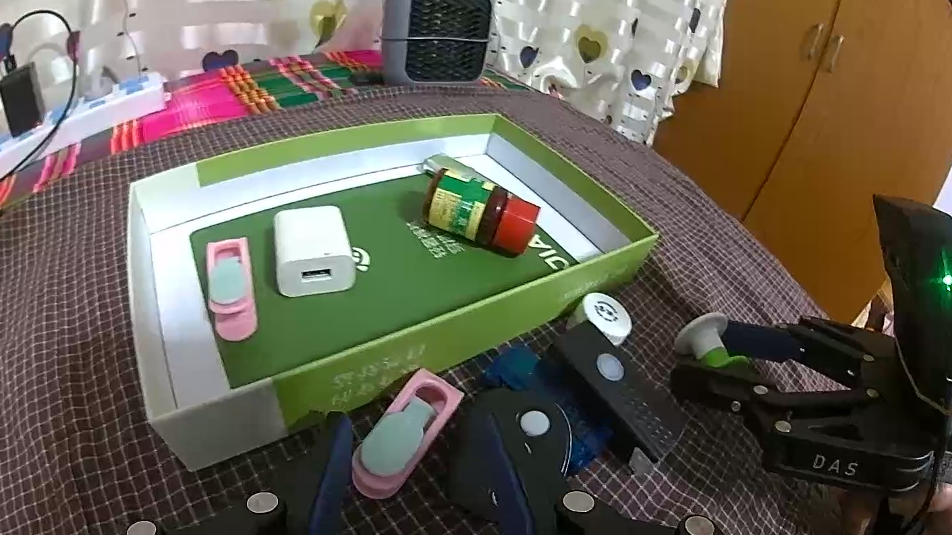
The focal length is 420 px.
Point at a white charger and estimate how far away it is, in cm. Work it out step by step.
Location: (314, 254)
Endpoints: (275, 255), (350, 246)
Apparent size = √((350 - 275)² + (255 - 246)²) = 76 px
Physical size ≈ 3.2 cm
Depth = focal length × physical size / apparent size = 420 × 3.2 / 76 = 17.7 cm
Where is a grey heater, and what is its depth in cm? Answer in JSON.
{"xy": [437, 16], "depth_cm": 31.4}
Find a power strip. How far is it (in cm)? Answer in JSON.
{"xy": [141, 96], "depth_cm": 28.6}
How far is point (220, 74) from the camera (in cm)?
37.8
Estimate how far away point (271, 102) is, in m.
0.33
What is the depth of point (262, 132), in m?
0.28
